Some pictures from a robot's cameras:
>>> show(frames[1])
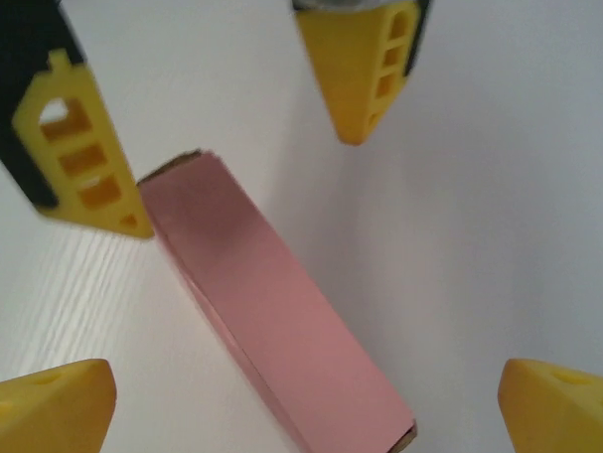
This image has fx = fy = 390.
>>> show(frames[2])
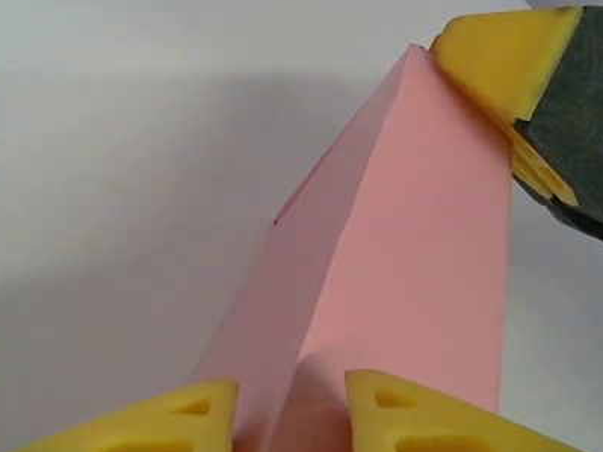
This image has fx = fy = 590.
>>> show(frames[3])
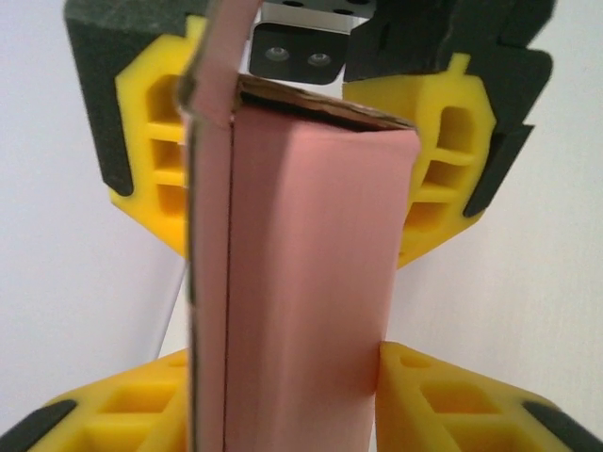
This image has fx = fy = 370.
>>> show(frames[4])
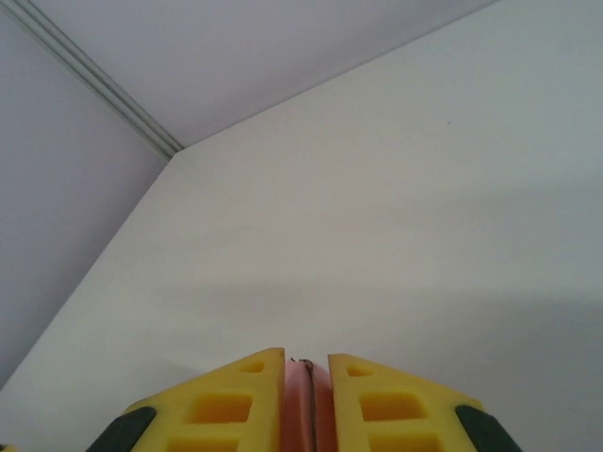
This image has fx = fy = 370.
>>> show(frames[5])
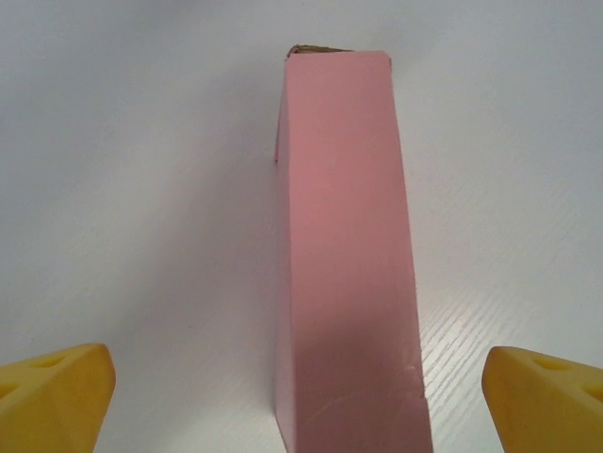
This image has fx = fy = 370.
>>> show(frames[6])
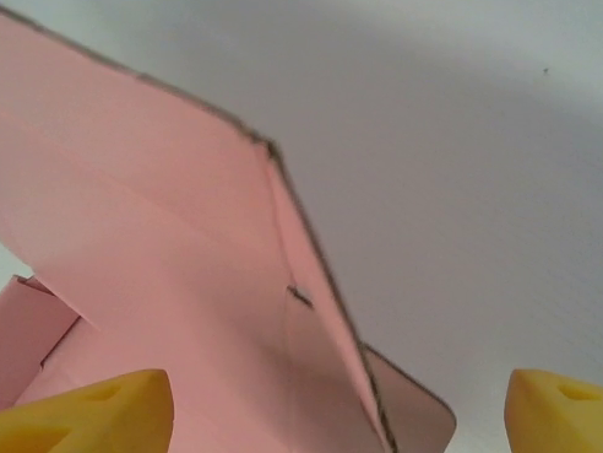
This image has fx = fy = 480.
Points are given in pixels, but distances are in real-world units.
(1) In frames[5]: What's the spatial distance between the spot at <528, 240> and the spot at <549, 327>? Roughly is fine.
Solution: 5 centimetres.
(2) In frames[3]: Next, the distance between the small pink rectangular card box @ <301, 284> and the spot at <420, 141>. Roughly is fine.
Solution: 4 centimetres.
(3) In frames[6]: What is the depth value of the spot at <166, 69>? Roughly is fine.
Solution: 30 centimetres.
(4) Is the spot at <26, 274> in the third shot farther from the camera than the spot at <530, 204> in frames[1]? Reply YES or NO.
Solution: YES.
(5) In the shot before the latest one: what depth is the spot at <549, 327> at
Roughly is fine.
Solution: 23 centimetres.
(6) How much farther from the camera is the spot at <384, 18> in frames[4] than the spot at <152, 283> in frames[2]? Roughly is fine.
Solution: 26 centimetres.
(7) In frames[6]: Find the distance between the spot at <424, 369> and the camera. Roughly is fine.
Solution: 19 centimetres.
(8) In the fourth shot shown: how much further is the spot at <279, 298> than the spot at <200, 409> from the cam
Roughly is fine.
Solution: 20 centimetres.
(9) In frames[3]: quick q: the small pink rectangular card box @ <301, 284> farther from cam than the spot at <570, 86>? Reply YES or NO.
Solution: NO.
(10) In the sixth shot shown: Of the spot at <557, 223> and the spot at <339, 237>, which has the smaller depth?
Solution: The spot at <557, 223>.
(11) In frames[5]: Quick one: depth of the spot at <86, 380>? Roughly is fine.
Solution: 8 centimetres.
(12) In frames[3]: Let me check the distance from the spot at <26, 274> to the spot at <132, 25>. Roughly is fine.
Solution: 48 centimetres.
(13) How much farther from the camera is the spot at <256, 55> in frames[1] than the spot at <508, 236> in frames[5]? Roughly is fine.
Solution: 9 centimetres.
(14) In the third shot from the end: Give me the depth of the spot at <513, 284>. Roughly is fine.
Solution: 17 centimetres.
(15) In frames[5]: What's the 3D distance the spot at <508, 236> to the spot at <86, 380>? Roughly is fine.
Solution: 24 centimetres.
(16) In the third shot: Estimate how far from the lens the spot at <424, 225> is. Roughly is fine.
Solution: 10 centimetres.
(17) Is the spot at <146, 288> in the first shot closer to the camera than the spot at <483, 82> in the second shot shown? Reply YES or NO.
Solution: NO.
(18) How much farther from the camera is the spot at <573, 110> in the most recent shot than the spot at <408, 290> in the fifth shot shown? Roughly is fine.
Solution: 9 centimetres.
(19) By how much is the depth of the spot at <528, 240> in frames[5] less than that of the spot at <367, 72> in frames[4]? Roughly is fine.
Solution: 19 centimetres.
